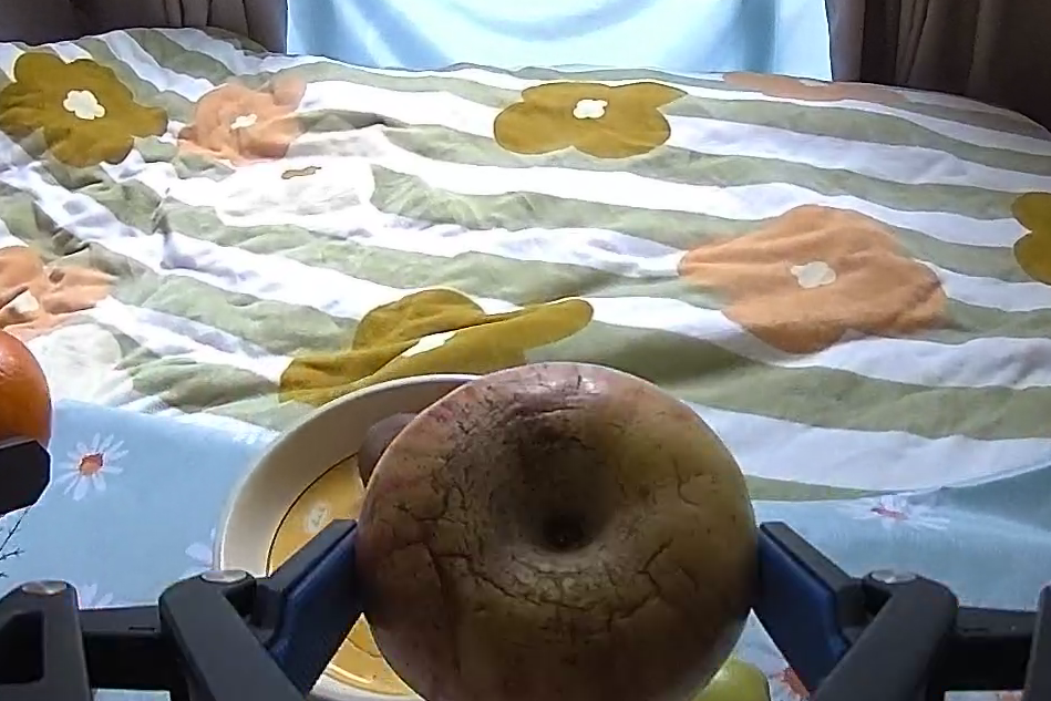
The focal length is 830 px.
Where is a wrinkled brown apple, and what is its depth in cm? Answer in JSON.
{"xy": [557, 539], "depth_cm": 11.9}
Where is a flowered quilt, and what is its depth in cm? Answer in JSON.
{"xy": [889, 290], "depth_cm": 82.3}
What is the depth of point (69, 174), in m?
1.124
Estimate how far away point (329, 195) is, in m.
1.084
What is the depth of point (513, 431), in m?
0.124
